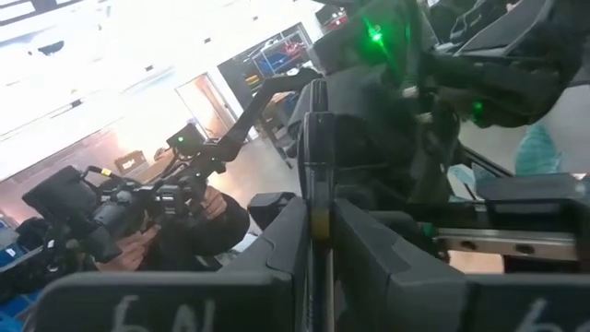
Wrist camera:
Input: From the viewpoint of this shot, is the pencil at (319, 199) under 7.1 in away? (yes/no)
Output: Yes.
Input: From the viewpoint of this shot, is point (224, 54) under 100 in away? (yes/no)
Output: No.
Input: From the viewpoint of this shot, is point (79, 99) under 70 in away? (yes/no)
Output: No.
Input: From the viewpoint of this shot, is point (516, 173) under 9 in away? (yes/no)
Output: No.
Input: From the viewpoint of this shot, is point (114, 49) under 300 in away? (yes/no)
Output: Yes.
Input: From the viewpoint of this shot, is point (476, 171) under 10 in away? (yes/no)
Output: No.
